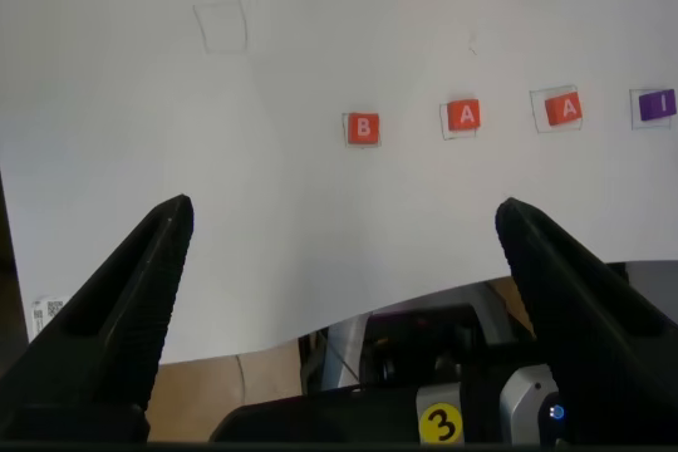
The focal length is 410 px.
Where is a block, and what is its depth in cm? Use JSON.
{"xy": [564, 112], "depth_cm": 44.5}
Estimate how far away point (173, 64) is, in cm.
41.8
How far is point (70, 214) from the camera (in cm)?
42.0
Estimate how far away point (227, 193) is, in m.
0.43
